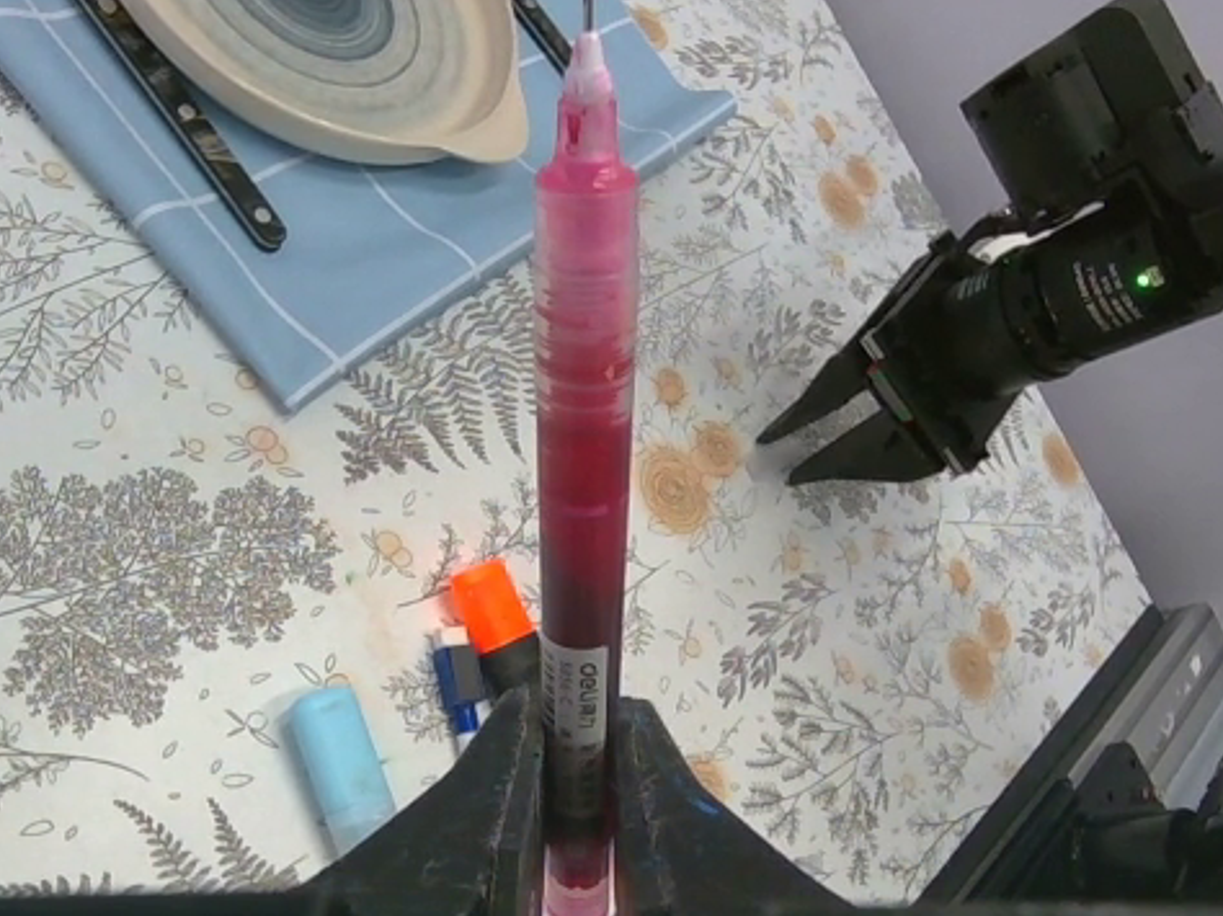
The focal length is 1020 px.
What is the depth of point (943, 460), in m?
0.46
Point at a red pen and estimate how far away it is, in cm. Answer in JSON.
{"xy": [589, 187], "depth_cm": 8.5}
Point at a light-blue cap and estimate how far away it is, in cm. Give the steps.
Pixel: (326, 721)
Edge pixels: (310, 780), (375, 755)
Span in the image = √((375 - 310)² + (780 - 755)²) = 70 px
True span ≈ 2.2 cm
Distance = focal length · true span / span in the image = 1020 · 2.2 / 70 = 32.1 cm
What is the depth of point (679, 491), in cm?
48.4
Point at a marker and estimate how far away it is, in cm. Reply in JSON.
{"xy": [450, 651], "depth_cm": 37.7}
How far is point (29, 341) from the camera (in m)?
0.34
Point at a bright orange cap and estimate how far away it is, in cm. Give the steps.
Pixel: (491, 610)
Edge pixels: (473, 569), (506, 642)
Span in the image = √((506 - 473)² + (642 - 569)²) = 80 px
True span ≈ 3.1 cm
Distance = focal length · true span / span in the image = 1020 · 3.1 / 80 = 39.5 cm
